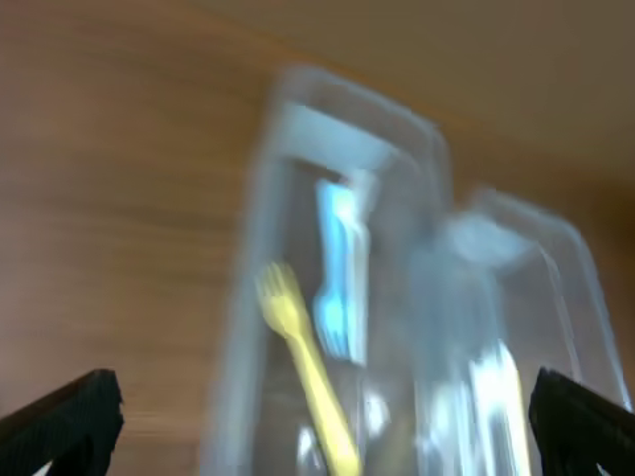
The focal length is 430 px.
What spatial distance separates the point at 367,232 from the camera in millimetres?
393

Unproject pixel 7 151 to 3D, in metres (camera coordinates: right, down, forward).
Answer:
(-0.206, -0.058, 0.288)

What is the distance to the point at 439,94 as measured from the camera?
0.525 m

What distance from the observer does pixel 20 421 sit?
0.070 metres

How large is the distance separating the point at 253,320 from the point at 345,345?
0.077 meters

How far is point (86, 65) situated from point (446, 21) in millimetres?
339

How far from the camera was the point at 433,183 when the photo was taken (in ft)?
1.106

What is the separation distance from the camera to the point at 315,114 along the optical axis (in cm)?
33.2

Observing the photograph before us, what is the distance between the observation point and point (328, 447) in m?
0.295

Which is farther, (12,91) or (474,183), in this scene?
(474,183)

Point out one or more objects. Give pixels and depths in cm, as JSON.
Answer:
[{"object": "yellow fork", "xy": [306, 370], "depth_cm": 31.3}]

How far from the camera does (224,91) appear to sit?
0.394 metres

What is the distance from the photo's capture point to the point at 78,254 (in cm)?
28.0

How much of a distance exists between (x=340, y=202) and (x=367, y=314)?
102 millimetres

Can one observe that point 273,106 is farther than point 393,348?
Yes

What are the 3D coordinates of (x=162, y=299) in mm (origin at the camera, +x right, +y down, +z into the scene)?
(-104, 41, 290)

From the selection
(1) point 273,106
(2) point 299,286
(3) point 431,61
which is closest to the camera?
(2) point 299,286

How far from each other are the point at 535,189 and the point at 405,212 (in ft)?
0.920
